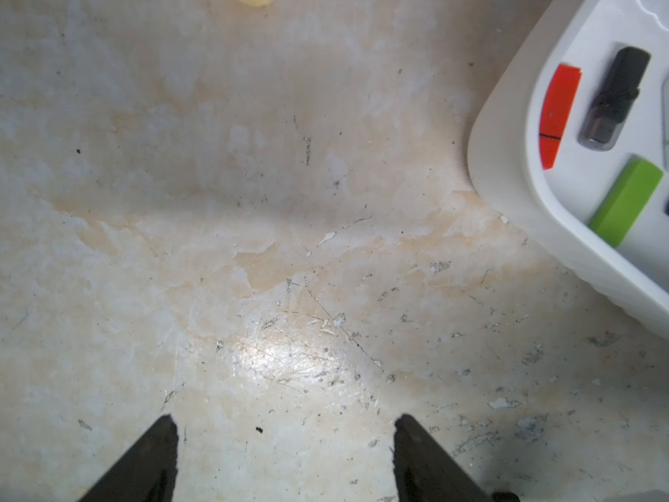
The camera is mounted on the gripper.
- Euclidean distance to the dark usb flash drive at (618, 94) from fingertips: 10 in
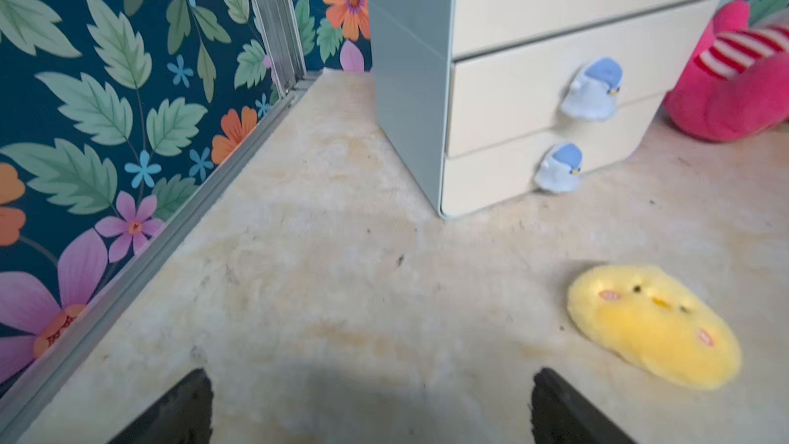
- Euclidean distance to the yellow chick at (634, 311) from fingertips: 5 in
